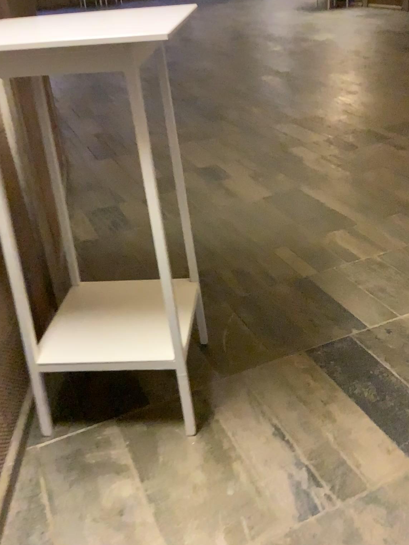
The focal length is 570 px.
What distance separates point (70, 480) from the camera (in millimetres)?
1651

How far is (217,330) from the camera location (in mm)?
2217

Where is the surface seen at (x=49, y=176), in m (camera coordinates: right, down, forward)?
(-0.51, -0.32, 1.85)

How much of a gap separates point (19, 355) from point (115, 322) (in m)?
0.35

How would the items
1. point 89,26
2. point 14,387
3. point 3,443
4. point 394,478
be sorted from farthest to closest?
point 14,387 > point 3,443 > point 394,478 > point 89,26

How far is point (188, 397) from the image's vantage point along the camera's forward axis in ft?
5.75

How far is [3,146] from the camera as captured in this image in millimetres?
2051

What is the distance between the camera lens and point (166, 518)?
152 cm

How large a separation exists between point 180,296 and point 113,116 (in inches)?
131

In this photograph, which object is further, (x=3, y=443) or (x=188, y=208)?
(x=188, y=208)

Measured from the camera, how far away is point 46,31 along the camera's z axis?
129cm

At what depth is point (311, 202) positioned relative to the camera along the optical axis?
10.5 feet

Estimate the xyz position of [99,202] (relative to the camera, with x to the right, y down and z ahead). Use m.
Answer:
(-0.63, -0.42, 3.40)

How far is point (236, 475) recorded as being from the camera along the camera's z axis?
1624 millimetres

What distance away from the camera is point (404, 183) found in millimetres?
3321

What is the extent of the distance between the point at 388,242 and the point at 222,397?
4.28 feet

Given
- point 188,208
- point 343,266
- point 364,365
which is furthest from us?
point 188,208

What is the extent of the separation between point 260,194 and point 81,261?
115cm

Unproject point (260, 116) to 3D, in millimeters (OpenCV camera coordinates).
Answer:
(460, -1282, 4622)

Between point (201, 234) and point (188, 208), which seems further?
point (188, 208)

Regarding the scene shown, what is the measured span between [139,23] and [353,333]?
4.45 ft

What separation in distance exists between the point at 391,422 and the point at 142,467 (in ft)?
2.50
